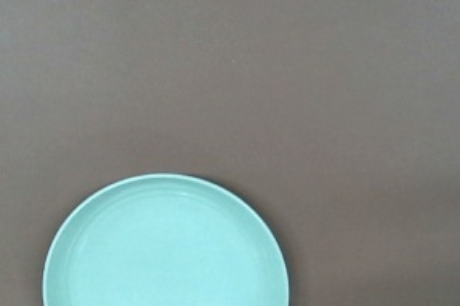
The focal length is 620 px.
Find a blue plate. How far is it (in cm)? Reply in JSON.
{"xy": [167, 285], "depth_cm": 52.2}
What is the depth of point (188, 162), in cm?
49.9
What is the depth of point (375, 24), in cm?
47.0
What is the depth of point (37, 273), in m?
0.525
